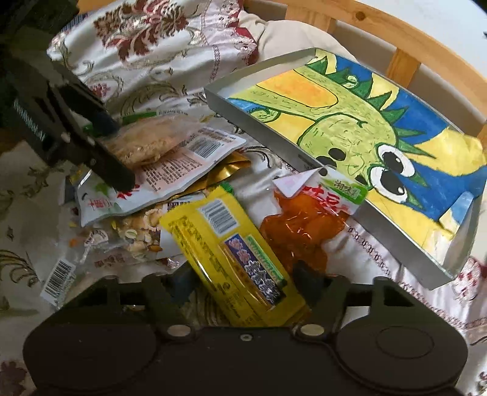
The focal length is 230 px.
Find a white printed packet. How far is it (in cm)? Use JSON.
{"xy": [159, 180], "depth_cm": 16.7}
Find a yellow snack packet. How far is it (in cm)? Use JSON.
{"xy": [217, 237], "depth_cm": 14.5}
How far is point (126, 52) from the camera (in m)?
0.285
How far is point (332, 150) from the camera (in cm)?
23.8
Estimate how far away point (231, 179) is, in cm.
21.2
